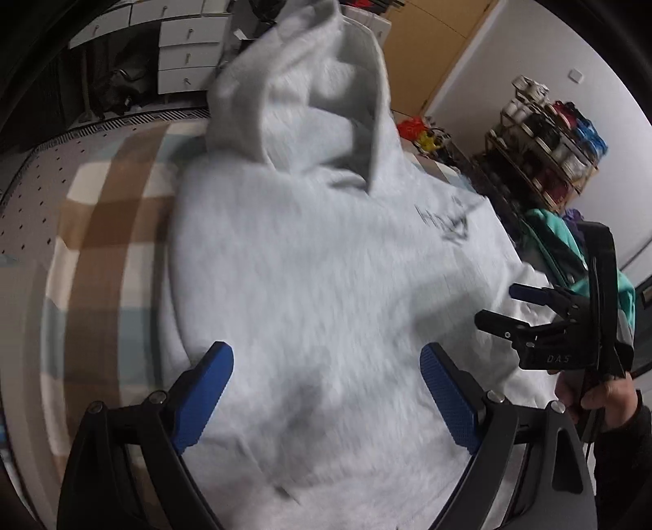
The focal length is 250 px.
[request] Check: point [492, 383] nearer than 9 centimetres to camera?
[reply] no
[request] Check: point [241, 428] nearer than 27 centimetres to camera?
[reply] yes
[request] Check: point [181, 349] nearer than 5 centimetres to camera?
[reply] no
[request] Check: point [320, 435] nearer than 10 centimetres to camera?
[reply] no
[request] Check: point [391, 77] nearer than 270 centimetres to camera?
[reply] yes
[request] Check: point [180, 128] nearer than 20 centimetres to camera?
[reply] no
